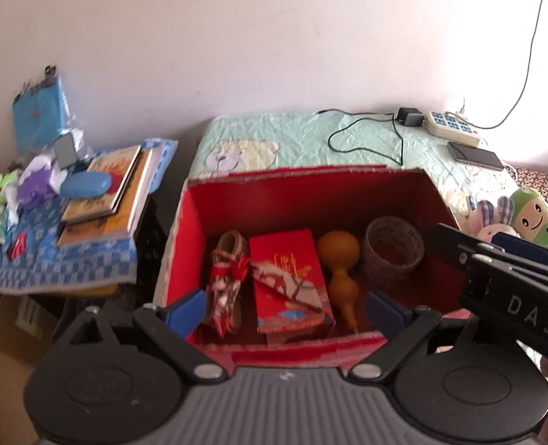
In terms of distance from the camera, does the spot at (x=494, y=78) exceed the red packet located at (x=275, y=249)?
(A) Yes
(B) No
A

The woven cup located at (x=393, y=250) and the red open box located at (x=193, y=218): which one is nearer to the camera?
(A) the red open box
(B) the woven cup
A

Guess how far the orange gourd located at (x=340, y=269) is from the lens.
(A) 32 centimetres
(B) 22 centimetres
(C) 15 centimetres
A

The spot at (x=96, y=32) is how far from the camera?
(A) 12 centimetres
(B) 23 centimetres
(C) 44 centimetres
(D) 6 centimetres
C

Is the spot at (x=376, y=155) in excess of 100 centimetres from the lens?
(A) No
(B) Yes
A

Which is further into the scene, the spot at (x=409, y=228) or the spot at (x=423, y=134)?
(A) the spot at (x=423, y=134)
(B) the spot at (x=409, y=228)
A

Camera distance of the spot at (x=430, y=66)?
(A) 102 centimetres
(B) 28 centimetres
(C) 54 centimetres
C

